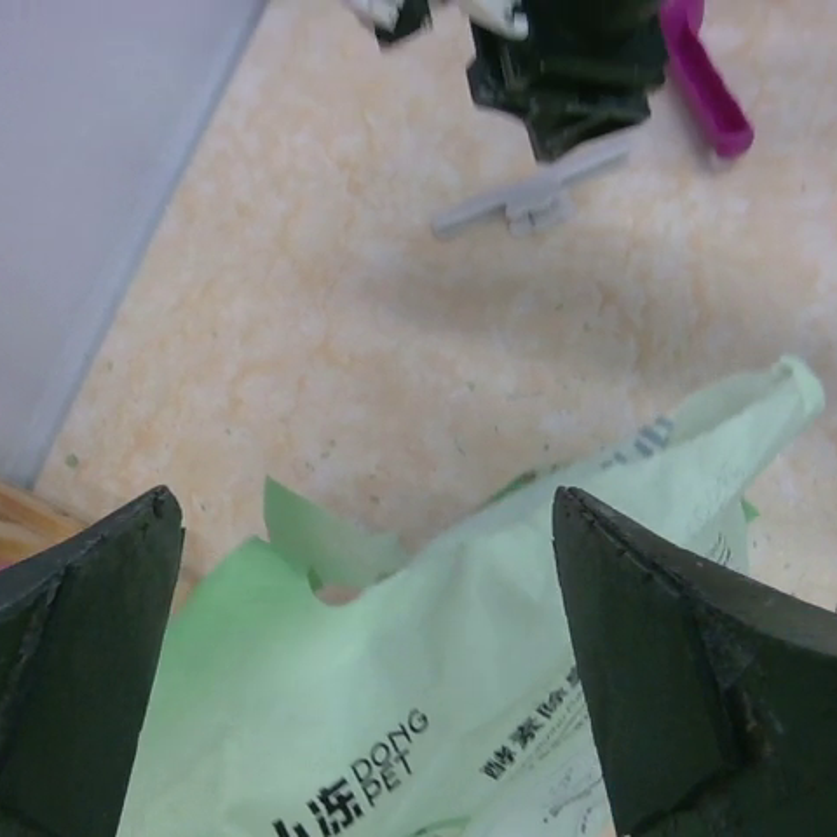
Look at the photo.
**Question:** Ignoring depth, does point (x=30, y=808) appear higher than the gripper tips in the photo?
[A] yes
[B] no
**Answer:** [B] no

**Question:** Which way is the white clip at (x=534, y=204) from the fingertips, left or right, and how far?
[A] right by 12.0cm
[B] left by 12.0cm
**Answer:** [A] right by 12.0cm

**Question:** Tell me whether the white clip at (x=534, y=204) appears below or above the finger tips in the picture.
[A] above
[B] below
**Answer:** [A] above

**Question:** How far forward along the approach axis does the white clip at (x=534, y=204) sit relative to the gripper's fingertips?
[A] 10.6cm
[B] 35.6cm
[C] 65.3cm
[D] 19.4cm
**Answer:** [B] 35.6cm

